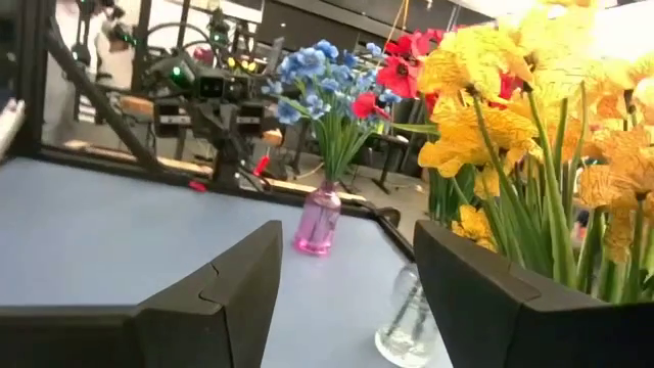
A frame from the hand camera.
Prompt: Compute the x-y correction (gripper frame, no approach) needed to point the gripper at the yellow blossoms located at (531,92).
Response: right 2.8 inches, up 1.7 inches

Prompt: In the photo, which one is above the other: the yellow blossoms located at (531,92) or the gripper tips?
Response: the yellow blossoms located at (531,92)

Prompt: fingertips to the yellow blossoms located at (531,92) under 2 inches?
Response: no

